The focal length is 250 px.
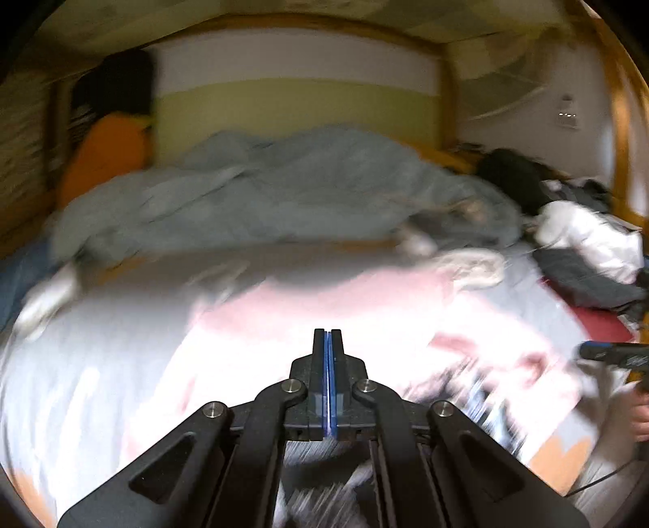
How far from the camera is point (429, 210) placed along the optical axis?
24.08 inches

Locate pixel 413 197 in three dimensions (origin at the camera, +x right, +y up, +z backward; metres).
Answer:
(0.253, 0.208, -0.643)

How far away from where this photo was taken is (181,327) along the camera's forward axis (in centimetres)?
30.1

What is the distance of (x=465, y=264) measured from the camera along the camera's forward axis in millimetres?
392

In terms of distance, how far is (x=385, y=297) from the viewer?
36.3 centimetres

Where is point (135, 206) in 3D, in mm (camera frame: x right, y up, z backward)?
(-530, 183, -540)

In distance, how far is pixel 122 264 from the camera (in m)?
0.47

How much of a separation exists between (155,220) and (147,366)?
1.579 ft

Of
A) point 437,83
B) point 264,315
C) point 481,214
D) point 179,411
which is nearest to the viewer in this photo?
point 179,411

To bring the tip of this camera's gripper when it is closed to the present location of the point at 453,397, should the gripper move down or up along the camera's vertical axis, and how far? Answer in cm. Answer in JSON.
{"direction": "down", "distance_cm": 8.7}

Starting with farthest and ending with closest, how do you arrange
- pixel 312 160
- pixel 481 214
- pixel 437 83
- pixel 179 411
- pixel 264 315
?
pixel 437 83 > pixel 312 160 > pixel 481 214 > pixel 264 315 > pixel 179 411

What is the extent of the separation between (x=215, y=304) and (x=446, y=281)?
1.201 feet

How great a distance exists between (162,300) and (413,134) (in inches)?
51.94

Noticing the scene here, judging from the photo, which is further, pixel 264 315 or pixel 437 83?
pixel 437 83

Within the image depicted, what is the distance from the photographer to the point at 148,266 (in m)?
0.46

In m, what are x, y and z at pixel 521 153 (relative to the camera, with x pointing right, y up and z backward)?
(0.855, 0.509, -0.728)

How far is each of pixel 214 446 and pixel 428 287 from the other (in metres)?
0.35

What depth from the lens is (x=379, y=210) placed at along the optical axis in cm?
58.3

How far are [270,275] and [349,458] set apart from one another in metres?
0.34

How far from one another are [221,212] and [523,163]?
3.000ft

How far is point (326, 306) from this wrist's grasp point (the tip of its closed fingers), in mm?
220

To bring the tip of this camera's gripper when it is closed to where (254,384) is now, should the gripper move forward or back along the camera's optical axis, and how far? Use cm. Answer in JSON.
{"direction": "forward", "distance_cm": 10.0}

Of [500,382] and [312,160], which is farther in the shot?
[312,160]

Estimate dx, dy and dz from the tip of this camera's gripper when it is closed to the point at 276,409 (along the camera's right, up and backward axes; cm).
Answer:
(-1.5, -0.8, 6.1)

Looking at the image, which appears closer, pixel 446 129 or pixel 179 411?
pixel 179 411

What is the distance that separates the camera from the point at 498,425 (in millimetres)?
167

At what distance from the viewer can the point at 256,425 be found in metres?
0.06
